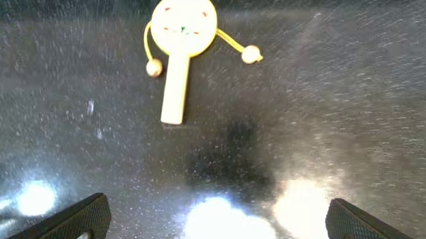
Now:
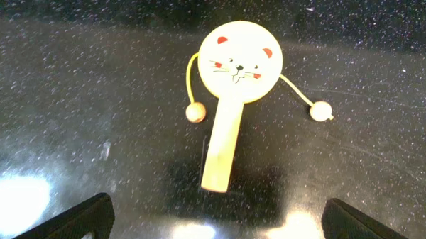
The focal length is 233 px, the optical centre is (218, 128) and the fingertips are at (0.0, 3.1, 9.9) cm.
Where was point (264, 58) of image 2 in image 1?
[202, 18]
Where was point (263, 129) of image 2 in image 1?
[209, 75]
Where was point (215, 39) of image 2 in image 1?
[162, 9]
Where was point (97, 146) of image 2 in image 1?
[84, 104]
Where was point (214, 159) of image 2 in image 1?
[168, 98]
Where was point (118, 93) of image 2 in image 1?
[95, 62]
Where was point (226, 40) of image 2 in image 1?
[170, 8]
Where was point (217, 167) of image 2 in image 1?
[172, 105]
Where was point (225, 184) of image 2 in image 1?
[179, 117]
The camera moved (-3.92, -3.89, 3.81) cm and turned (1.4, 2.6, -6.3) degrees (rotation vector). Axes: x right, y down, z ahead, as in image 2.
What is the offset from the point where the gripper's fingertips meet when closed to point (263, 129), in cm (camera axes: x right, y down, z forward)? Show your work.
In image 1: (209, 75)
Lens distortion: small
Without the rotation = (209, 75) rotated by (-1.4, -2.6, 6.3) degrees = (204, 80)
Disparity in x = 204 - 263 = -59 px
Pixels from centre = 204 - 218 = -14 px
Depth = (focal length × move right - pixels from centre × move ahead) / disparity = (233 × (-3.92) - (-14) × 3.81) / (-59) = (-913.36 - (-53.34)) / (-59) = -860.02 / (-59) = 14.6 cm
Right of the camera = (x - centre x) × depth / focal length = (263 - 218) × 14.6 / 233 = 2.8 cm
Down from the camera = (y - centre y) × depth / focal length = (129 - 128) × 14.6 / 233 = 0.1 cm
Offset = (right, down, depth) - fingertips = (2.8, 0.1, 14.6) - (0.0, 3.1, 9.9) = (2.8, -3.0, 4.7) cm
Between the fingers? no
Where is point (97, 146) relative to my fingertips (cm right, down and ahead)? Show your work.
In image 1: (84, 104)
Lens distortion: small
Without the rotation = (84, 104) rotated by (-1.4, -2.6, 6.3) degrees = (73, 94)
Disparity in y = 94 - 146 = -52 px
Pixels from centre = 94 - 128 = -34 px
Depth = (focal length × move down - pixels from centre × move ahead) / disparity = (233 × (-3.89) - (-34) × 3.81) / (-52) = (-906.37 - (-129.54)) / (-52) = -776.83 / (-52) = 14.9 cm
Right of the camera = (x - centre x) × depth / focal length = (97 - 218) × 14.9 / 233 = -7.7 cm
Down from the camera = (y - centre y) × depth / focal length = (146 - 128) × 14.9 / 233 = 1.2 cm
Offset = (right, down, depth) - fingertips = (-7.7, 1.2, 14.9) - (0.0, 3.1, 9.9) = (-7.7, -1.9, 5.0) cm
Between the fingers? no
